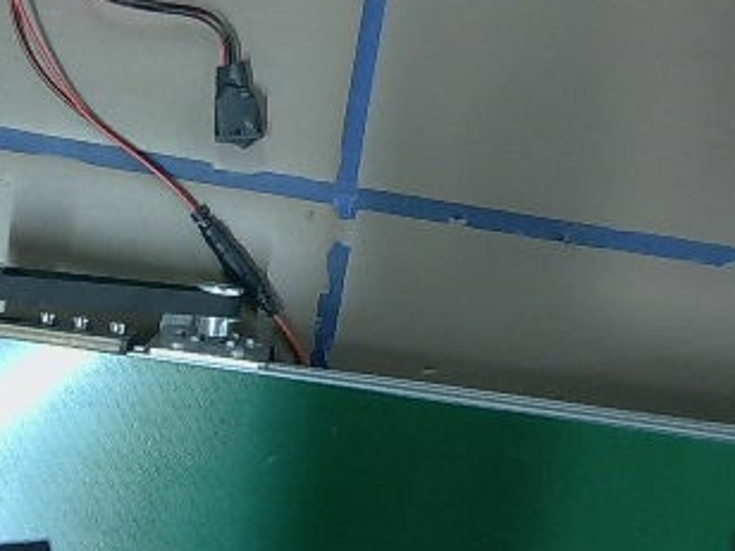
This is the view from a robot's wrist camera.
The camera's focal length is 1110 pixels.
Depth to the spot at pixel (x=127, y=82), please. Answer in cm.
50.1 cm

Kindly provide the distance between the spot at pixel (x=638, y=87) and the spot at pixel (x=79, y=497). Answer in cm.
30.5 cm

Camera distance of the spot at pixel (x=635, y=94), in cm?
51.6 cm

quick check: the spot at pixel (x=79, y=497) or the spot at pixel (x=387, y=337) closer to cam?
The spot at pixel (x=79, y=497)

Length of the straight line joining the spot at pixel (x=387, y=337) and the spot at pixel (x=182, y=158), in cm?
12.6 cm

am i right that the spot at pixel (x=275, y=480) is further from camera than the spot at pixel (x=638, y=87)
No

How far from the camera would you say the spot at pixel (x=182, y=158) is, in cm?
50.7 cm

